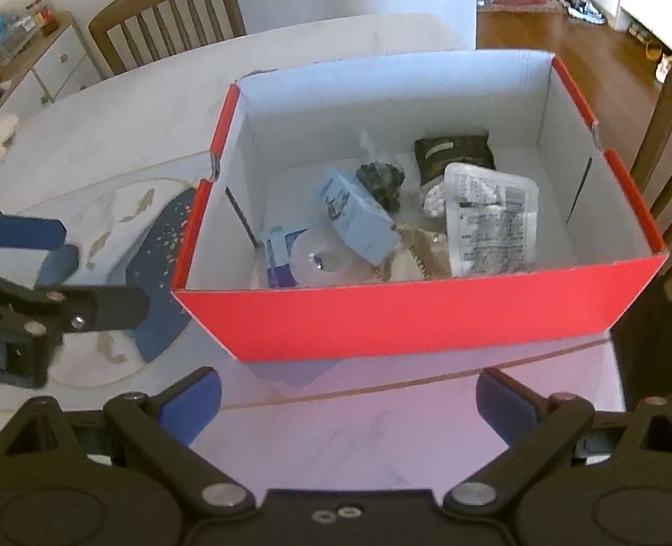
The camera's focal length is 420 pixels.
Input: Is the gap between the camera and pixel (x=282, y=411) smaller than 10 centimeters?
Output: no
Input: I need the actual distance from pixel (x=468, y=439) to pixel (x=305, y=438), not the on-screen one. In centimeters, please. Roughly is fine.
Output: about 10 centimeters
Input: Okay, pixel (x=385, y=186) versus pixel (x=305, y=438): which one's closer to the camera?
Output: pixel (x=305, y=438)
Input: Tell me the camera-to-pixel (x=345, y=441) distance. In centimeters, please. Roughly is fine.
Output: about 23 centimeters
